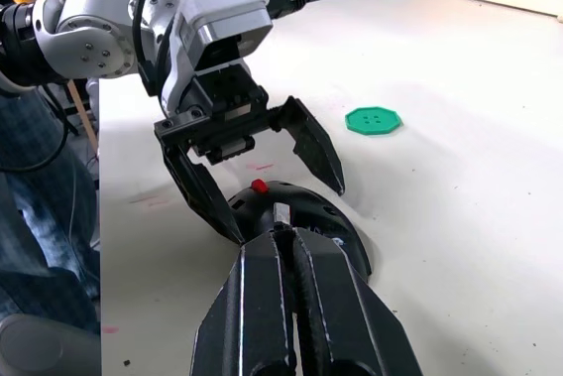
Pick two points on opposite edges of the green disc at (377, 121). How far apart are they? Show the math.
Actual span ≈ 4.8 cm
Edges: (345, 121), (400, 121)
Span in the image = 400 - 345 = 55 px
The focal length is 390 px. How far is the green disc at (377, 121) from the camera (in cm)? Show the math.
Distance = focal length * actual span / span in the image = 390 * 4.8 / 55 = 34.0 cm
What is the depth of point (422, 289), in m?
0.208
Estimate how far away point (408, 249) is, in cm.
23.1
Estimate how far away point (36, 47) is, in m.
0.282
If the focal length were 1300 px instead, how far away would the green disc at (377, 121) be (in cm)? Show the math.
Distance = focal length * actual span / span in the image = 1300 * 4.8 / 55 = 113.5 cm
